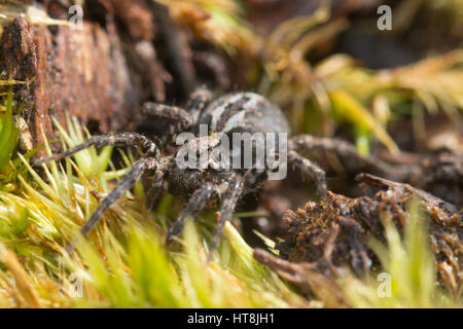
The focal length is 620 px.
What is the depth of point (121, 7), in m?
0.038
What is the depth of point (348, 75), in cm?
4.3
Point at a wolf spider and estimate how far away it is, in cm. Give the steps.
Pixel: (210, 178)
Edges: (34, 162), (377, 162)
Apparent span = 377 - 34 = 343 px
Real span ≈ 2.0 cm
Distance from the camera = focal length * real span / apparent span = 620 * 2.0 / 343 = 3.6 cm
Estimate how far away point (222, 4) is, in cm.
4.3
